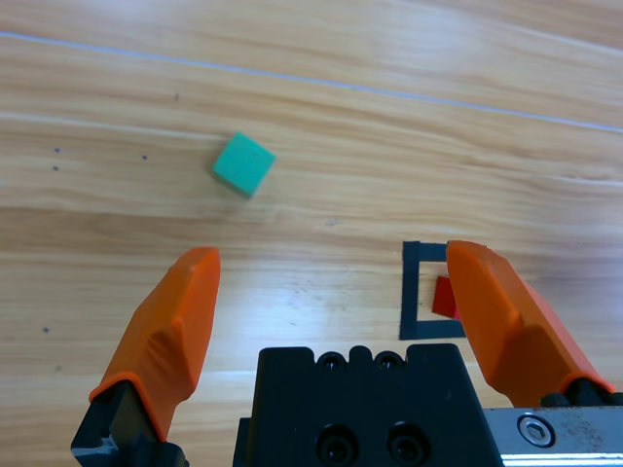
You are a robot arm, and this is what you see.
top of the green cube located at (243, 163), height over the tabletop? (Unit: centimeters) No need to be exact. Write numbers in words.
four centimetres
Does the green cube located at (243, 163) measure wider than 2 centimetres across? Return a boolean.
true
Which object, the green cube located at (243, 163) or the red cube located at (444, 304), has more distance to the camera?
the red cube
